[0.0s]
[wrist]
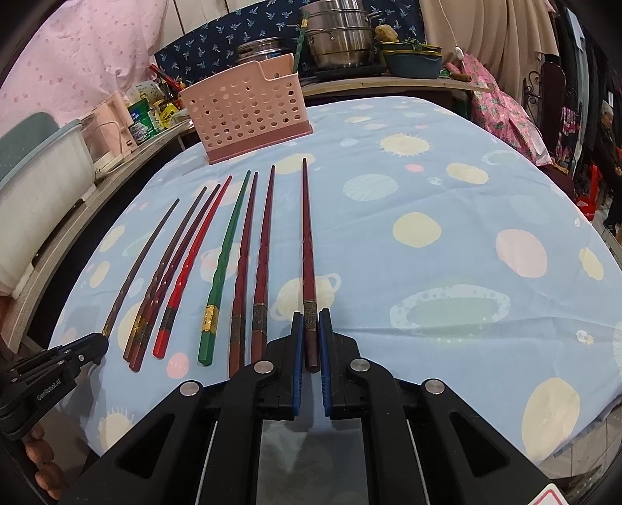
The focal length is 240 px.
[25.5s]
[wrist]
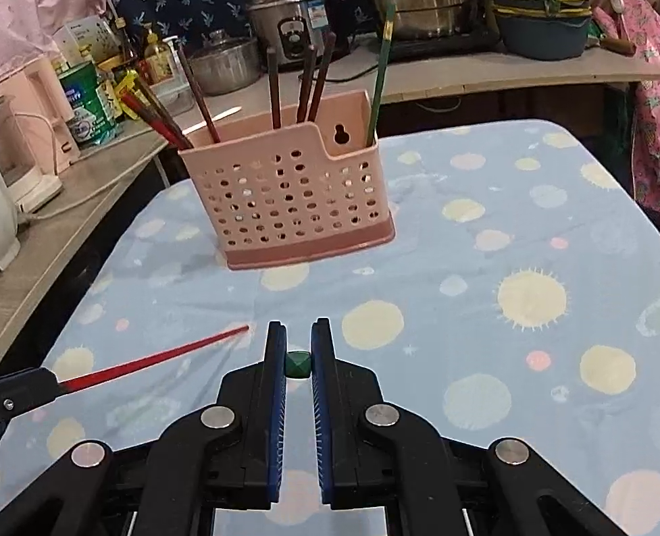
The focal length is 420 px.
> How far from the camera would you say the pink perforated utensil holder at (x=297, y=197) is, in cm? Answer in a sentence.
I'd say 39.3 cm.
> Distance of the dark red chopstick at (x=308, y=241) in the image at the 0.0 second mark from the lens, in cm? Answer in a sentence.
The camera is 17.1 cm from the dark red chopstick at (x=308, y=241) in the image at the 0.0 second mark.
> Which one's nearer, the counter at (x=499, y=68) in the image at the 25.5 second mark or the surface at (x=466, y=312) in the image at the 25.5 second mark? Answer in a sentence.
It looks like the surface at (x=466, y=312) in the image at the 25.5 second mark is nearer.
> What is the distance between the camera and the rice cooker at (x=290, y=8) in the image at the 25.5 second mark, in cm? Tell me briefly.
Around 86.0 cm.
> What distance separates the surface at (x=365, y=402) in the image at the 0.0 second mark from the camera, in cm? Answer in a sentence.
It's roughly 6.0 cm from the lens.
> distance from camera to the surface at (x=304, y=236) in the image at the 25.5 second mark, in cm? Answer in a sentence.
It's 42.3 cm away.
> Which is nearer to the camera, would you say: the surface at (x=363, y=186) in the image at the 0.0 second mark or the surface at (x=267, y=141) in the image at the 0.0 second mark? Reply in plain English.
Going with the surface at (x=363, y=186) in the image at the 0.0 second mark.
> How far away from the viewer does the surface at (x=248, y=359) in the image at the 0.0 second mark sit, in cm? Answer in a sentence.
The camera is 12.1 cm from the surface at (x=248, y=359) in the image at the 0.0 second mark.
